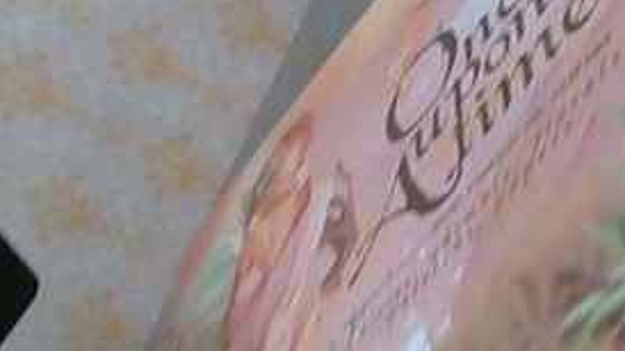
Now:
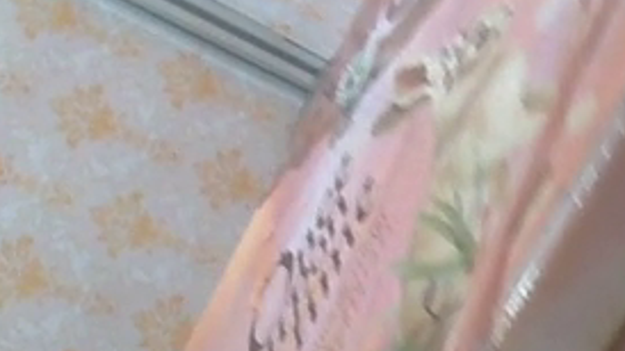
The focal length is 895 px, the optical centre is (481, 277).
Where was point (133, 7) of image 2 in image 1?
out of view
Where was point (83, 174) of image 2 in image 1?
out of view
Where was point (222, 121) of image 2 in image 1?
out of view
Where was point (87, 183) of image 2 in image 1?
[107, 6]
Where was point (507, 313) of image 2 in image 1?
moved
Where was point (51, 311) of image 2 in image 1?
[60, 131]
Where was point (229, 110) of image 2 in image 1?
out of view
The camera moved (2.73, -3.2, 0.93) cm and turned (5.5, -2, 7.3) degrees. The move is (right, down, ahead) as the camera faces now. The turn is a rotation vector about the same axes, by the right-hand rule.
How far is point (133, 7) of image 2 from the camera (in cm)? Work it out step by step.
Same point in image 1: out of view, so can't triangulate
Estimated depth ≈ 75.4 cm
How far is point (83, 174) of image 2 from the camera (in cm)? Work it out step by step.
Same point in image 1: out of view, so can't triangulate
Estimated depth ≈ 72.3 cm
